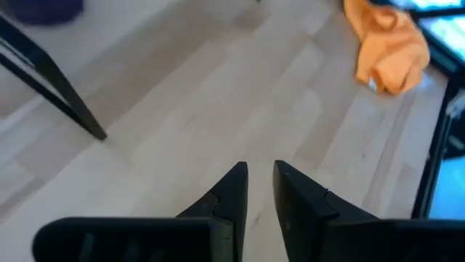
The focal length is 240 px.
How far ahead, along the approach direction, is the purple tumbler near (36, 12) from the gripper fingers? Approximately 108 mm.
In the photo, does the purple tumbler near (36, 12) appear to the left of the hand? Yes.
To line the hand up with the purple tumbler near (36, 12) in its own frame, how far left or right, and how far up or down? 167 mm left; 83 mm up.
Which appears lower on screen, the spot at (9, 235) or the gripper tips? The spot at (9, 235).
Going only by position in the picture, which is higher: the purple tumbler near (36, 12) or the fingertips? The purple tumbler near (36, 12).
